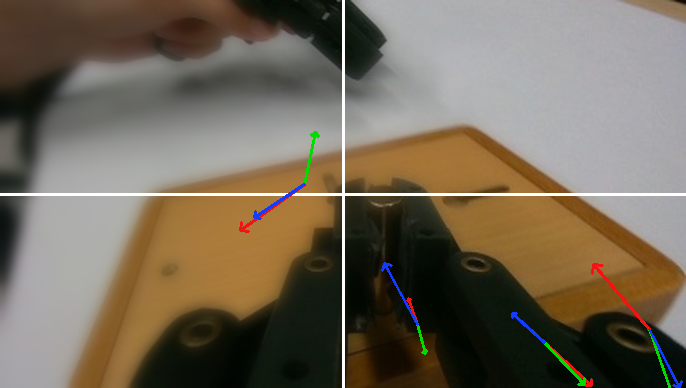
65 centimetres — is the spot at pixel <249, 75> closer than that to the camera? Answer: Yes
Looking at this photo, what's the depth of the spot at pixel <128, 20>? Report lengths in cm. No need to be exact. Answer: Looks like 20 centimetres.
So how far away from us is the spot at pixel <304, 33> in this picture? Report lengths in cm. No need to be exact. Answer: Approximately 21 centimetres.
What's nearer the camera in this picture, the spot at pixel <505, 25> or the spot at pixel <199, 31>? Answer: The spot at pixel <199, 31> is in front.
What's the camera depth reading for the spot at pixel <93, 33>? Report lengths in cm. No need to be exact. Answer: Approximately 21 centimetres.
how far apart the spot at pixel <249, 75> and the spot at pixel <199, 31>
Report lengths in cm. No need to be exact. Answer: ~6 centimetres
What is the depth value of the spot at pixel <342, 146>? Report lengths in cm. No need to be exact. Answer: The spot at pixel <342, 146> sits about 22 centimetres away.
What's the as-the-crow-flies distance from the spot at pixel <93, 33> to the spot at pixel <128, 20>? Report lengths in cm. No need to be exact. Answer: About 3 centimetres, straight-line.
